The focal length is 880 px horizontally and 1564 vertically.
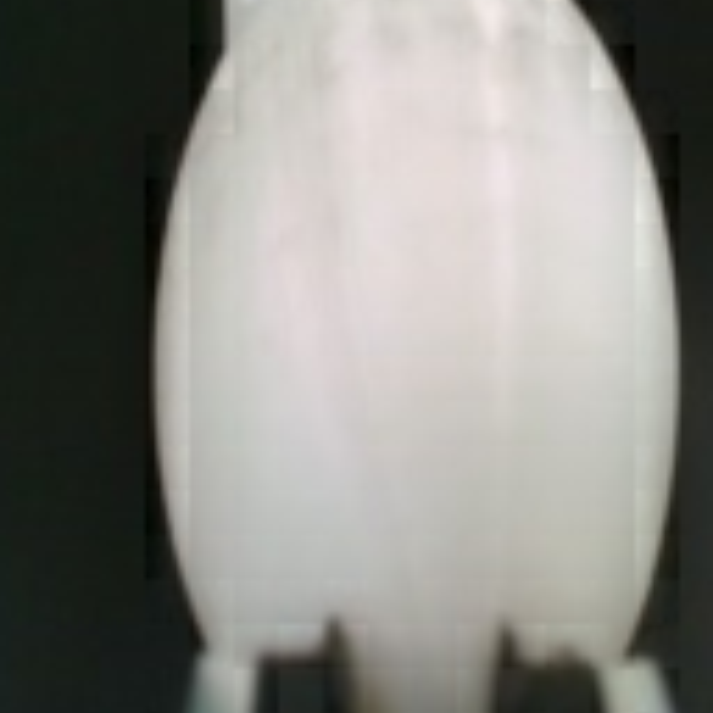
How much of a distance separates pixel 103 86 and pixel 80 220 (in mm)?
18

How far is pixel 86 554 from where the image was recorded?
13.4 cm

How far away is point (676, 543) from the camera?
5.00 inches

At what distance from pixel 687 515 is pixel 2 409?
0.349 ft

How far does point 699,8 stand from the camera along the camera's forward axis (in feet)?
0.522

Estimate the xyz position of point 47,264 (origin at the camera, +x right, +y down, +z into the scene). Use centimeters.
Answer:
(-5.3, -0.9, 15.2)

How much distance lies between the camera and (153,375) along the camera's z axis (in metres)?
0.143

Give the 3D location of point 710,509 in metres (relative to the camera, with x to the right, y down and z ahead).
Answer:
(0.052, 0.013, 0.128)

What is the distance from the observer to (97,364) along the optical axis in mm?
145

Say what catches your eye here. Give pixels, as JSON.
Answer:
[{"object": "white rounded bulb", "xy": [403, 259]}]

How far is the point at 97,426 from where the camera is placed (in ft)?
0.463

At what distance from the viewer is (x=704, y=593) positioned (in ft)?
0.409

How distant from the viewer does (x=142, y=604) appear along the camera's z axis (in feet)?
0.430

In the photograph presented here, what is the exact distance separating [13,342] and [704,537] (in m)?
0.110
